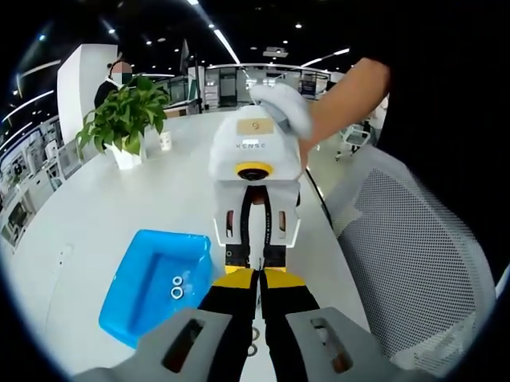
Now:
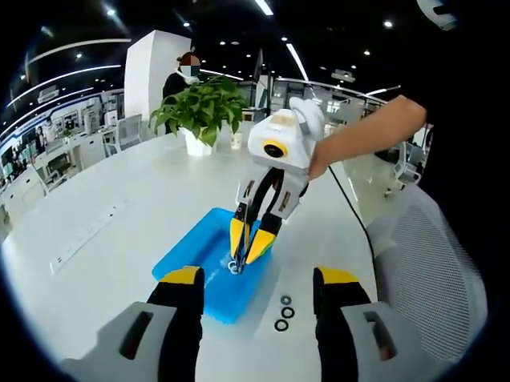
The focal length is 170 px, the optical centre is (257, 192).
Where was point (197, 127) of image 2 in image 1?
[119, 139]
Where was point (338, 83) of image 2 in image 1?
[271, 60]
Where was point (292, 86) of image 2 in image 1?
[224, 72]
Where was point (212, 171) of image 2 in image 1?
[143, 182]
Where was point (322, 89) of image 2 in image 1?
[255, 69]
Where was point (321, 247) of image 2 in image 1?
hidden
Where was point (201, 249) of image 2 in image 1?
[141, 281]
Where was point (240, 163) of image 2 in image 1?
[171, 165]
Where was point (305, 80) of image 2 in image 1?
[236, 63]
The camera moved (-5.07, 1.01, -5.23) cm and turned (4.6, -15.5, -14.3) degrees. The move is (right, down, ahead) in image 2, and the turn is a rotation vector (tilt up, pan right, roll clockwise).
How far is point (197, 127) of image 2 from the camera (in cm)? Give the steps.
Match in image 1: (119, 139)
Lens distortion: too large to triangulate
Depth ≈ 54.1 cm
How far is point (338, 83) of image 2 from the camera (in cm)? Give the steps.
Match in image 1: (271, 60)
Lens distortion: too large to triangulate
Depth ≈ 449.9 cm
